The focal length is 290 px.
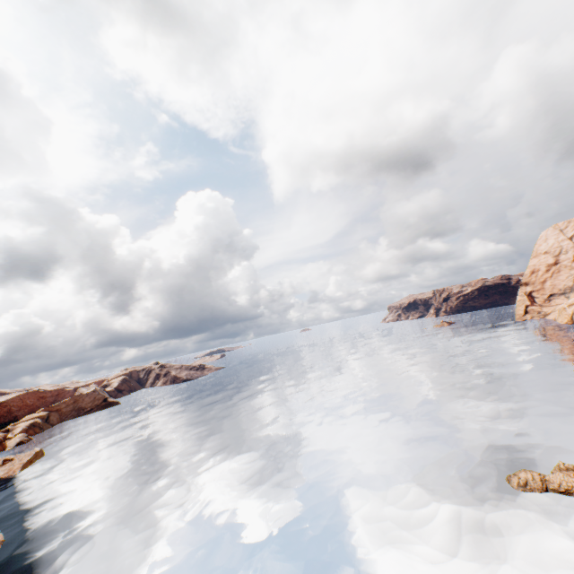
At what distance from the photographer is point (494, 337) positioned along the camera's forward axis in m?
73.2

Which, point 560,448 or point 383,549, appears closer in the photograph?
point 383,549

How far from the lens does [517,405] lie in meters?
33.4

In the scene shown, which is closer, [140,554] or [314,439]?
[140,554]

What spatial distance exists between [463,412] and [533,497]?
16094 mm

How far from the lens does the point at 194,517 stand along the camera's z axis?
25828 mm

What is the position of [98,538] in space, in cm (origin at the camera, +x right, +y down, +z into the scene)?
(-1706, 2274, 2594)

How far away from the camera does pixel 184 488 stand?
31609mm

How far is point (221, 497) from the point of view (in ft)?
92.3

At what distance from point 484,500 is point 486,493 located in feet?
2.76

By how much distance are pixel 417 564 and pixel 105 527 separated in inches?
1102

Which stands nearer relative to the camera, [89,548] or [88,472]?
[89,548]

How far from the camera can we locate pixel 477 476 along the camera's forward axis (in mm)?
22906

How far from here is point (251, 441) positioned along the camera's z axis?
1596 inches

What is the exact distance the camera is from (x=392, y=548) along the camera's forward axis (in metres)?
18.0

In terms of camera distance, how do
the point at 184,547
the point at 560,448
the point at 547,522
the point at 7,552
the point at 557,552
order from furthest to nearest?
the point at 7,552
the point at 560,448
the point at 184,547
the point at 547,522
the point at 557,552

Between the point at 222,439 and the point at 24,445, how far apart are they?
2502 inches

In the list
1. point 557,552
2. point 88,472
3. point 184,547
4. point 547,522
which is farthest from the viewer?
point 88,472

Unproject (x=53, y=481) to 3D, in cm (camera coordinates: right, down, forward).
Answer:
(-3470, 2884, 4262)

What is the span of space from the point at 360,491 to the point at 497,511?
9615 millimetres

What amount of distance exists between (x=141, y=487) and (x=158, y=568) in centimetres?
1595

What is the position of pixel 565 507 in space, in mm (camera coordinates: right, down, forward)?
(17678, 13977, 18219)

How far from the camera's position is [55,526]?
29.8 m
